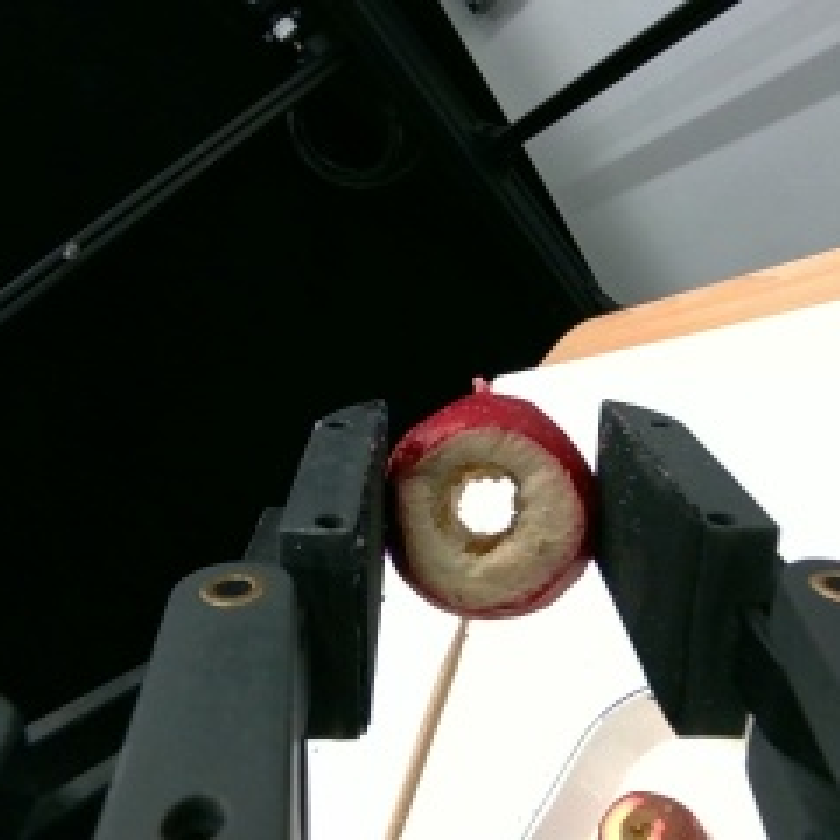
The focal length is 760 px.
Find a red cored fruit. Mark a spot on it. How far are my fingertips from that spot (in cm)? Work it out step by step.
Where the fingertips would meet: pixel (488, 478), depth: about 11.2 cm
Red cored fruit: pixel (488, 572), depth: about 8.8 cm
Forward = object depth - fingertip depth = 8.8 - 11.2 = -2.4 cm
Right of the fingertips: about -0.2 cm
Down from the fingertips: about 0.9 cm
Total distance = sqrt(forward^2 + right^2 + down^2) = sqrt((-2.4)^2 + (-0.2)^2 + 0.9^2) = 2.6 cm
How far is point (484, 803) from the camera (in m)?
0.288
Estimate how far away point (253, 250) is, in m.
1.504
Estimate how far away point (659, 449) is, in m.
0.086
